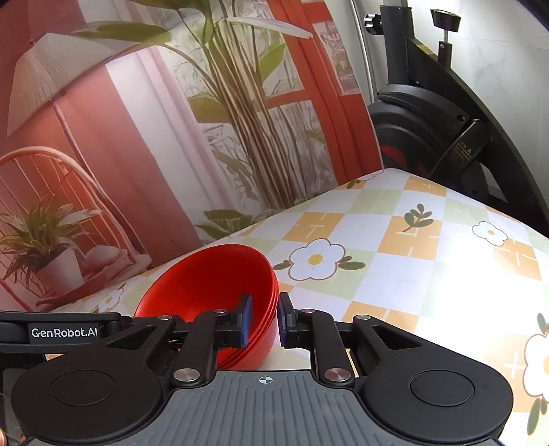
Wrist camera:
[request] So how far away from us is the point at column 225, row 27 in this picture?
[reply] I'd say 30.3 cm.
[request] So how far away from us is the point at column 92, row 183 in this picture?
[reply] I'd say 37.1 cm.
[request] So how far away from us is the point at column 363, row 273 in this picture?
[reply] I'd say 20.5 cm.
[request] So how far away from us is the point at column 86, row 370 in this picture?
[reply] I'd say 4.9 cm.
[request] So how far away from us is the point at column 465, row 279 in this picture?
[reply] I'd say 15.3 cm.
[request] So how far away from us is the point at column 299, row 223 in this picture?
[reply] I'd say 30.5 cm.
